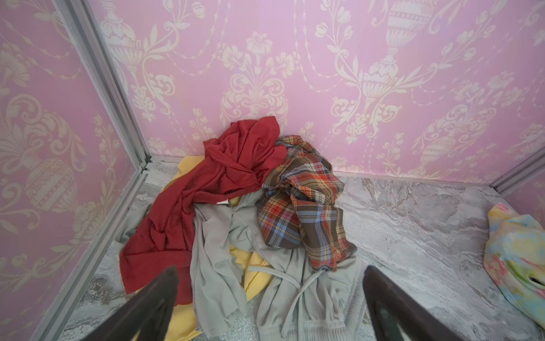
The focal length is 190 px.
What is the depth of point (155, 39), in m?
0.39
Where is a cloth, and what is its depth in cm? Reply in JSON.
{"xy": [313, 304], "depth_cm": 33.2}
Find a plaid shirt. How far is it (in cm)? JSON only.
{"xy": [298, 213], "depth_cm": 35.8}
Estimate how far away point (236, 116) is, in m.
0.50
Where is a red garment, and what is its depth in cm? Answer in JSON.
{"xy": [245, 154], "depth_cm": 43.7}
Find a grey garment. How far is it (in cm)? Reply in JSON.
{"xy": [220, 303], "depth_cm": 31.1}
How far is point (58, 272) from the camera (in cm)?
36.1
